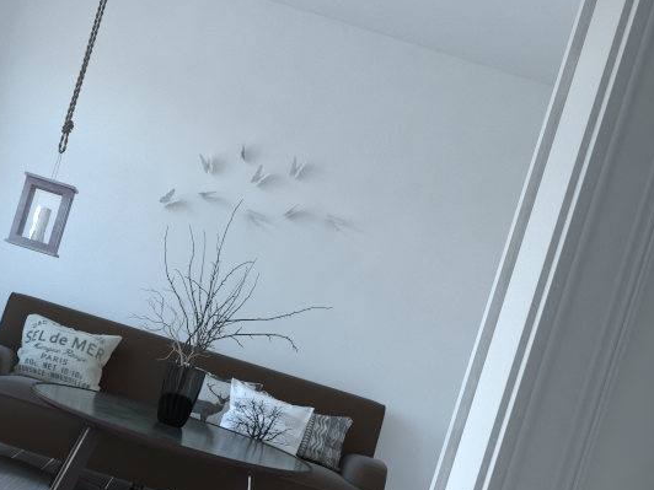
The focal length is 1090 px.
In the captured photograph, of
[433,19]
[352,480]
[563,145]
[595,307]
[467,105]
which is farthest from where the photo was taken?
[467,105]

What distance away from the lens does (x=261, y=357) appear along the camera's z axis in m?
6.11

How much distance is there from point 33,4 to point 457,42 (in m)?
2.35

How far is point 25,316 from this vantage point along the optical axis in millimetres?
5732

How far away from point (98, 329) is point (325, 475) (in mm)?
1497

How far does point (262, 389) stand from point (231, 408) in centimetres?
34

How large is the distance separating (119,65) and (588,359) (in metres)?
4.48

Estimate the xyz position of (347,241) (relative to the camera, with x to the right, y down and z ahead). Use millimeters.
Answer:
(110, -18, 6202)

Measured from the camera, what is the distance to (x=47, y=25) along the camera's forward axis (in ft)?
20.0

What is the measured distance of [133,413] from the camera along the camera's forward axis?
4.76 metres

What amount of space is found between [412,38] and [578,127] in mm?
4052

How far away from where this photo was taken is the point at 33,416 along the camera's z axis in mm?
4996

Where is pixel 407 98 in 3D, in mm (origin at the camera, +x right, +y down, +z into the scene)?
(442, -813, 6291)

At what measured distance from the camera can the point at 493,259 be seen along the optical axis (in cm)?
628

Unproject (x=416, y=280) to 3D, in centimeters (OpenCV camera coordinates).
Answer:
(50, 20, 623)

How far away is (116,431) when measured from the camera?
164 inches

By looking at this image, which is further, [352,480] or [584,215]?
[352,480]

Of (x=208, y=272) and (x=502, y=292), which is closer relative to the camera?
(x=502, y=292)

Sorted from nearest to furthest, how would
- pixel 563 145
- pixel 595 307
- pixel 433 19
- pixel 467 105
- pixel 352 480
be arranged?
pixel 595 307 → pixel 563 145 → pixel 352 480 → pixel 433 19 → pixel 467 105

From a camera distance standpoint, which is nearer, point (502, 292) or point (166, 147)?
point (502, 292)

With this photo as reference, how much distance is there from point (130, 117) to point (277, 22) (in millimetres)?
975

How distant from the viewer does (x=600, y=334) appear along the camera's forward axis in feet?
7.11

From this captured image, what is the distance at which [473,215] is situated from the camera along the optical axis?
629 cm
